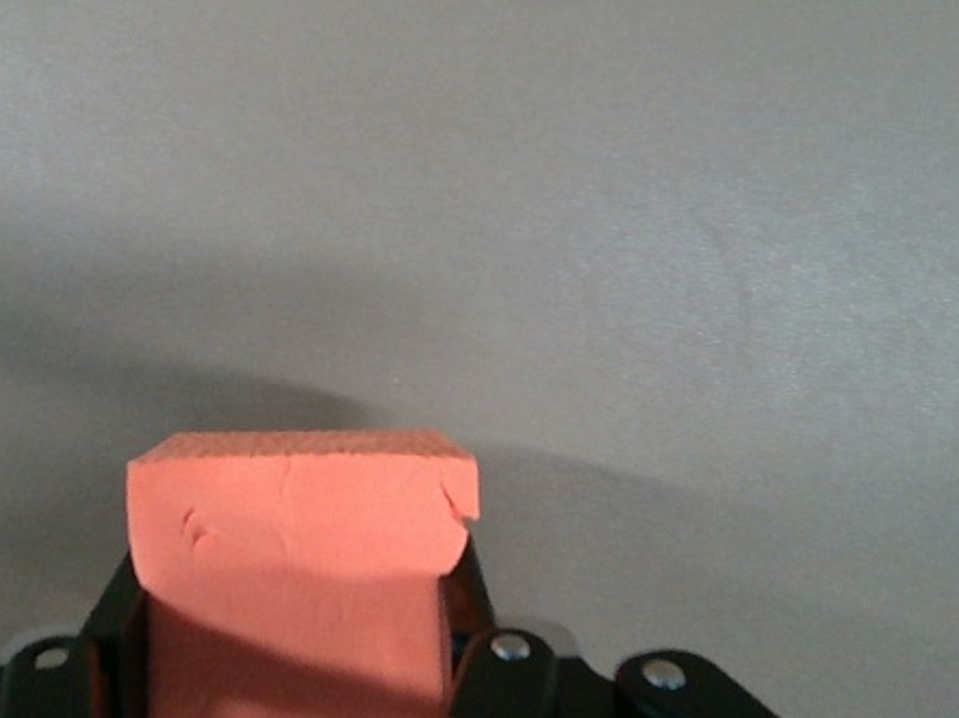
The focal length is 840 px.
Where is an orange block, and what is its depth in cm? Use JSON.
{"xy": [293, 556], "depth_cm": 13.2}
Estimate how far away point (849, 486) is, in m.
0.225
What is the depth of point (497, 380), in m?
0.236
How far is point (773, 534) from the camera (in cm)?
22.7
